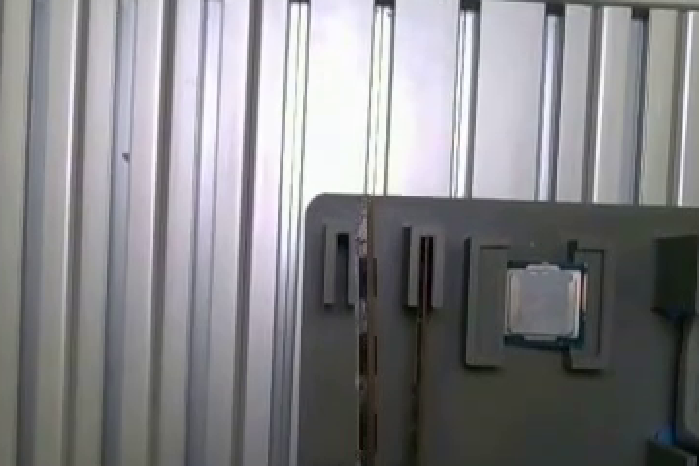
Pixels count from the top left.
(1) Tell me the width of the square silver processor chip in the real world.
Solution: 1.2 inches.
